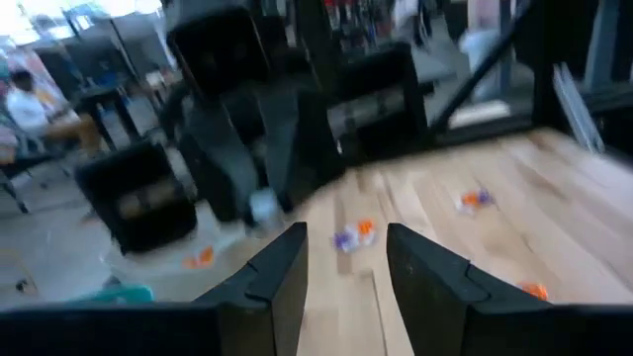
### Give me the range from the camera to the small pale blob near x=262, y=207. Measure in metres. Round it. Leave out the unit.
0.10

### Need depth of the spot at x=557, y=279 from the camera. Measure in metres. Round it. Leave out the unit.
0.31

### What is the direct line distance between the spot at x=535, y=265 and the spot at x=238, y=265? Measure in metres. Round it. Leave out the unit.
0.32

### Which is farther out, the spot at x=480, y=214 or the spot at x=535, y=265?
spot at x=480, y=214

